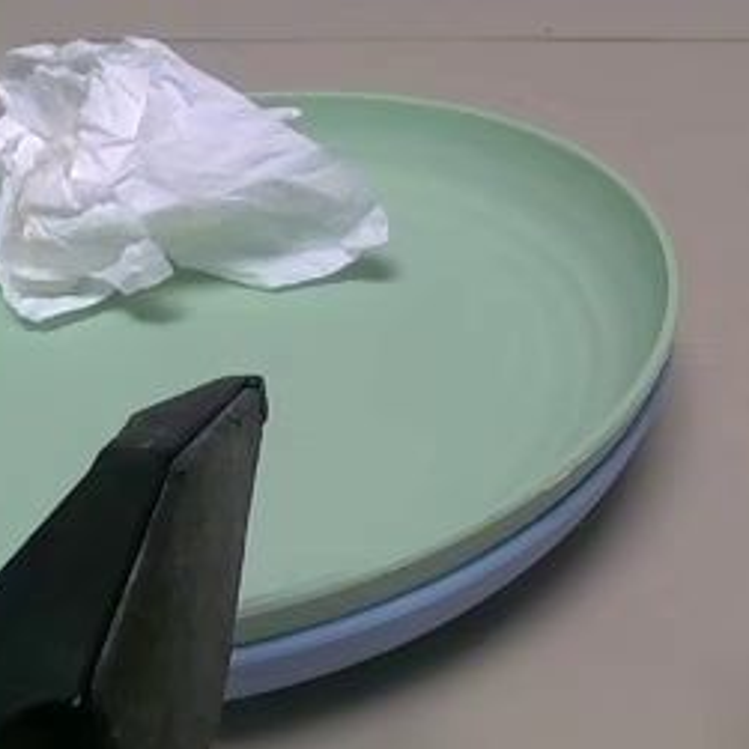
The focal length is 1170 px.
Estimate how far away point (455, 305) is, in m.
0.248
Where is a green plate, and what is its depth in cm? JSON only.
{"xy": [428, 341], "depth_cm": 23.9}
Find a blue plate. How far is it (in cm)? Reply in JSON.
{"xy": [279, 649], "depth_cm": 15.8}
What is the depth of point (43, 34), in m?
0.466
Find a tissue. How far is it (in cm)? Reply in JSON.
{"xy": [141, 174], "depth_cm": 24.8}
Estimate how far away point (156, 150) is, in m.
0.250
